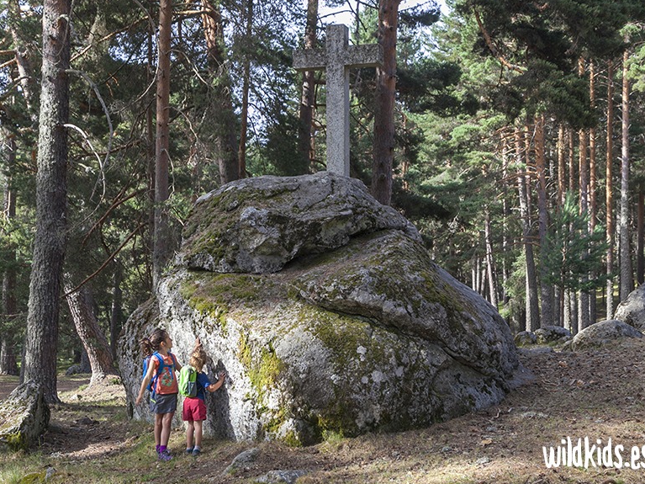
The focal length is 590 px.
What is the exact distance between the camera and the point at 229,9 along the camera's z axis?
11.2 metres

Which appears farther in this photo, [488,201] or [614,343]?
[488,201]

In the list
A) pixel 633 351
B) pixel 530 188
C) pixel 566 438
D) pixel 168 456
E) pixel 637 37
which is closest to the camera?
pixel 566 438

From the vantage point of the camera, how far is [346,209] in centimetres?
786

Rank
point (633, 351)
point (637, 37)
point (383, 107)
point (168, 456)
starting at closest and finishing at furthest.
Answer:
point (168, 456) → point (633, 351) → point (383, 107) → point (637, 37)

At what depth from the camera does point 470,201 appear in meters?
22.6

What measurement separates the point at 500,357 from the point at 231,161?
7.66m

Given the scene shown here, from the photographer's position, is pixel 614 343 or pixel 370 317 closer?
pixel 370 317

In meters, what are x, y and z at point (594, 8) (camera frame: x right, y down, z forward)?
(5.54, -4.75, 12.23)

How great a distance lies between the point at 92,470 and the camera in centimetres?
611

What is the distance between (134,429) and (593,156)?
2367 cm

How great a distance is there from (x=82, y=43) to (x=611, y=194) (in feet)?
71.6

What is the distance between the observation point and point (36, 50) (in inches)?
532

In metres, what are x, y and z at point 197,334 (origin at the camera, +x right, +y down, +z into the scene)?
(-1.45, 1.07, 6.80)

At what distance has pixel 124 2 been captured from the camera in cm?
1178

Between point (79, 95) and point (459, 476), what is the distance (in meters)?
12.1

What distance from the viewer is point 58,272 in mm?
9648

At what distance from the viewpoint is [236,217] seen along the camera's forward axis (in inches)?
309

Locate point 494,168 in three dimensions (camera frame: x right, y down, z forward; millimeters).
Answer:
(7640, -3260, 26600)

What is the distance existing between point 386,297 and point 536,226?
22727 mm

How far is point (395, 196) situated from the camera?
667 inches

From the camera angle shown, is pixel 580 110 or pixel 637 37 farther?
pixel 637 37

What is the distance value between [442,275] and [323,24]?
9079 mm
